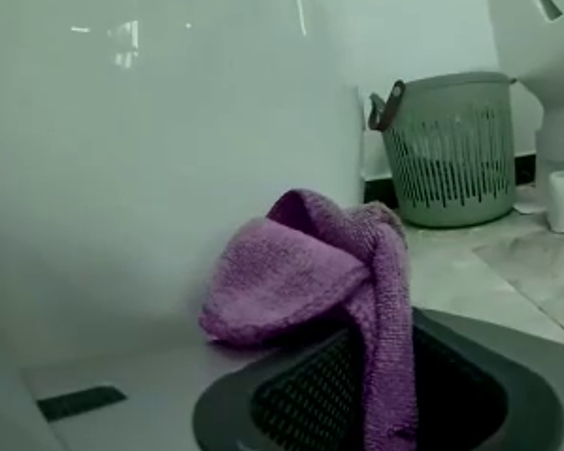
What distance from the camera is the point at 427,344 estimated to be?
3.23 inches

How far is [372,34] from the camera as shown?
69.8 centimetres

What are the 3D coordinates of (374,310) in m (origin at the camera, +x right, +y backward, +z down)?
(0.029, -0.091, 0.029)

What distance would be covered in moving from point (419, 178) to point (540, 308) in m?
0.36

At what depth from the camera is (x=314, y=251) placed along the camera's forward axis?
10.3 centimetres

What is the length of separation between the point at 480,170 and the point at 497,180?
0.166 feet

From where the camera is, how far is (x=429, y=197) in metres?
0.53

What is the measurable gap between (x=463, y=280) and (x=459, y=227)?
0.23 meters

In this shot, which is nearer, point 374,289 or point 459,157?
point 374,289

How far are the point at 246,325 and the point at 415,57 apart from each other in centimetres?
88.0

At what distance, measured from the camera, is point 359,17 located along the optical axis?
694 mm

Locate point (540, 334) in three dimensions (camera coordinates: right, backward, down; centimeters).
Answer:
(22.2, -18.9, 11.6)

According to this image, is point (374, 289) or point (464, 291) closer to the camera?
point (374, 289)

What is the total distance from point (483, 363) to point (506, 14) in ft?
2.43

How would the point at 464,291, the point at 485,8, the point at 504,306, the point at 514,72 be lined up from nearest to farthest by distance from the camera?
the point at 504,306 → the point at 464,291 → the point at 514,72 → the point at 485,8

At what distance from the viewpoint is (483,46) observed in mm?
608

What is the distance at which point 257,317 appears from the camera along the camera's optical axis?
0.10 metres

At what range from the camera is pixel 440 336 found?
79mm

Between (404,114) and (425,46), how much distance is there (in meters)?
0.41

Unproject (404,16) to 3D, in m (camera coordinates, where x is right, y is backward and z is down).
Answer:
(0.333, -0.654, -0.631)

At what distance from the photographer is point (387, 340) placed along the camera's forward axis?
8.5cm

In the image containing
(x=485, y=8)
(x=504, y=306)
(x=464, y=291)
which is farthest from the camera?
(x=485, y=8)

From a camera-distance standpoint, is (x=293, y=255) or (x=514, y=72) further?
(x=514, y=72)
